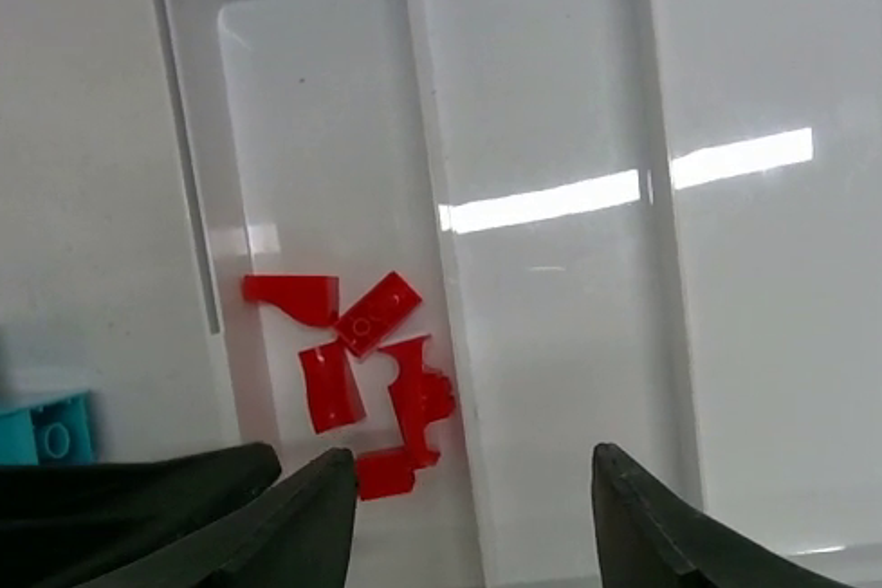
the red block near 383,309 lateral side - Left
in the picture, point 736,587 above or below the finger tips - Below
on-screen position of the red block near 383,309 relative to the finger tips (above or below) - Above
